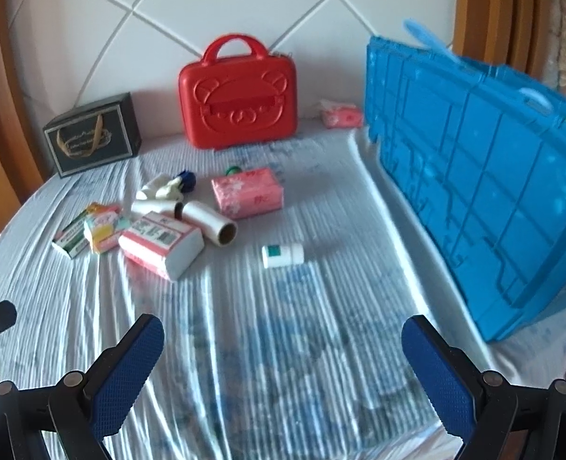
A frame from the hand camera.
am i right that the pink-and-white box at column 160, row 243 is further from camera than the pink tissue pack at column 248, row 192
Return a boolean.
false
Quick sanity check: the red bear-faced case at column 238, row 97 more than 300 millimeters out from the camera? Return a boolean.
true
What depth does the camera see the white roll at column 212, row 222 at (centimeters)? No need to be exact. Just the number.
46
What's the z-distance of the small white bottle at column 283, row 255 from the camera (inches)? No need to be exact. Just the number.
17
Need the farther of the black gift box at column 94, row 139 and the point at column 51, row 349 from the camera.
black gift box at column 94, row 139
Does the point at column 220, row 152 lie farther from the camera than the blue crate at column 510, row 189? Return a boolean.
true
